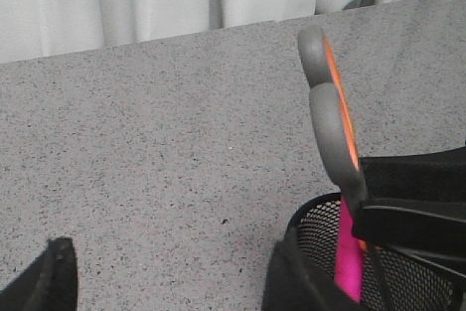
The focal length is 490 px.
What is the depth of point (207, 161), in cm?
43.4
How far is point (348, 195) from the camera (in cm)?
22.2
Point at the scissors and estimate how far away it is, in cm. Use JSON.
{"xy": [332, 124], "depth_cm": 20.0}
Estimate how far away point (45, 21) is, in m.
0.51
